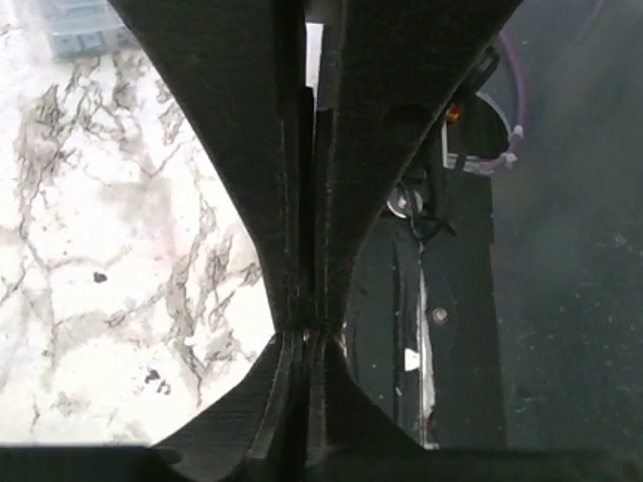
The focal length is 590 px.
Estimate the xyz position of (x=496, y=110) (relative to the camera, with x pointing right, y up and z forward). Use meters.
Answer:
(0.164, 0.122, 0.552)

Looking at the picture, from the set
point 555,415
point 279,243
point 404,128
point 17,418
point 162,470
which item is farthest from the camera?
point 555,415

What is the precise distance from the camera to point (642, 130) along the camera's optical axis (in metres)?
0.579

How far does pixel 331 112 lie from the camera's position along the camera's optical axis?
0.309ft

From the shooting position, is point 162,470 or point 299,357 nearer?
point 162,470

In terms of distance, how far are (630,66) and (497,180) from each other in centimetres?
24.4

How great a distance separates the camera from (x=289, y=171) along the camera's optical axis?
10.5 centimetres

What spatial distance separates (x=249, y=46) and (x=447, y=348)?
37.9 cm

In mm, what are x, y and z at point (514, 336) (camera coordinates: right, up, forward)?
(149, -74, 444)

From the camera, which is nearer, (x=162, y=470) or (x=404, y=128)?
(x=162, y=470)

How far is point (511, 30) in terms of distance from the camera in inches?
23.85

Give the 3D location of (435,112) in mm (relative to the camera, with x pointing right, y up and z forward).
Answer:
(17, 20, 90)

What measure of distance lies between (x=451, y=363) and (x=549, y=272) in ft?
0.413

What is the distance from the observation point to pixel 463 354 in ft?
1.404

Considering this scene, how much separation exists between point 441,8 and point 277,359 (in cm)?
7.6

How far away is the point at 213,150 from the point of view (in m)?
0.101

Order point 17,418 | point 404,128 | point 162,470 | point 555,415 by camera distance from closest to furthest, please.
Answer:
point 162,470, point 404,128, point 17,418, point 555,415

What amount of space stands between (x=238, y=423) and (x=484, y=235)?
1.386ft

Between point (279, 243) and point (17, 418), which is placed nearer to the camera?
point (279, 243)

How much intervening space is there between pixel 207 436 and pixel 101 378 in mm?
323

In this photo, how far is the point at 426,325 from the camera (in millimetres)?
434

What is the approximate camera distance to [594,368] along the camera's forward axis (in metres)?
0.445

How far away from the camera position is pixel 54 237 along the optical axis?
16.11 inches
